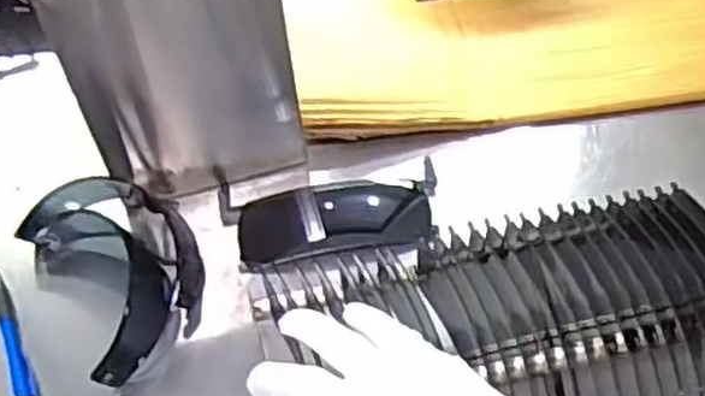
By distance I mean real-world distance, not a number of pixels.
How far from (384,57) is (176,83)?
0.668 feet

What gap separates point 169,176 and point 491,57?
31.6 centimetres

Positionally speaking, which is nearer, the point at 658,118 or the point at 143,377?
the point at 143,377

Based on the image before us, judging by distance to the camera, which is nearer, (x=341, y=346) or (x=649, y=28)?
(x=341, y=346)

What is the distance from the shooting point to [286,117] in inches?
27.04

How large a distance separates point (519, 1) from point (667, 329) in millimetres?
408

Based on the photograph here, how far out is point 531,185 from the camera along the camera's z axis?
71.1 cm

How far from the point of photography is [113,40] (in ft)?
1.95

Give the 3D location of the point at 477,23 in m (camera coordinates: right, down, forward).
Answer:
(0.124, -0.171, 0.807)

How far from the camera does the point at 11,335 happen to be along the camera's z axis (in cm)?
61.6

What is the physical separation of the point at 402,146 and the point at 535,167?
121 mm

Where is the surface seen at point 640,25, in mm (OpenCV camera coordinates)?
(285, -170, 789)

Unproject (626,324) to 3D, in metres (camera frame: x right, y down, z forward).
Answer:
(0.194, 0.089, 0.559)

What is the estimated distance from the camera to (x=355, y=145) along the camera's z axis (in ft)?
2.36

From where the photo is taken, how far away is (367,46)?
0.76 meters

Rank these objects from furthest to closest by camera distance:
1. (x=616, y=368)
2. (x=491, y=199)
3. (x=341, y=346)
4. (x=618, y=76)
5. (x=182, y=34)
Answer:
(x=618, y=76) > (x=491, y=199) > (x=182, y=34) > (x=616, y=368) > (x=341, y=346)

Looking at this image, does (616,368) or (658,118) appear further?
(658,118)

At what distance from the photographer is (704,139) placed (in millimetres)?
729

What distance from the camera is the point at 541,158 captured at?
72.8 centimetres

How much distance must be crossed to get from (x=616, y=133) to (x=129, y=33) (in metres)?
0.42

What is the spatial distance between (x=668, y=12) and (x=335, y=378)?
0.57m

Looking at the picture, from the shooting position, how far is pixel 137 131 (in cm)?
64.8

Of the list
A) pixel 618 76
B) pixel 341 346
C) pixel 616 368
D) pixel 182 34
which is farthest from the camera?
pixel 618 76
